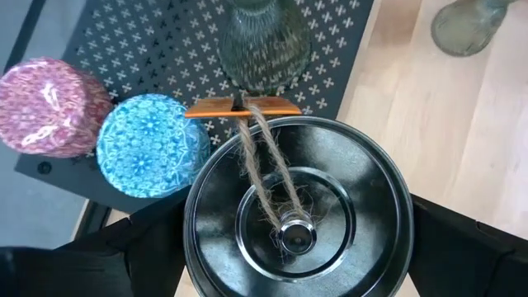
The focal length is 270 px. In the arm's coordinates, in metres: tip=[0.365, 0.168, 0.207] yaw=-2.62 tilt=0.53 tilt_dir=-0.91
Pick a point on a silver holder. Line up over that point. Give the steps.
Silver holder: pixel (296, 223)
Spot straight below the gripper: (291, 197)
Error right in the picture: about 0.001 m
Error up in the picture: about -0.008 m
Picture right, in the arm's axes = (cos(yaw), sin(yaw)) = (cos(-2.62), sin(-2.62)) = (-0.867, -0.498)
Picture up, in the arm's axes = (-sin(yaw), cos(yaw)) = (0.498, -0.867)
Move = error right * picture right + error up * picture up = 0.001 * (-0.867, -0.498) + (-0.008) * (0.498, -0.867) = (-0.005, 0.006) m
Goal = tip + move = (0.365, 0.168) + (-0.005, 0.006) = (0.360, 0.174) m
Distance to move = sqrt((-0.005)^2 + 0.006^2) = 0.008 m
Lined up before the move (within 0.02 m)? 0.008 < 0.02, so yes
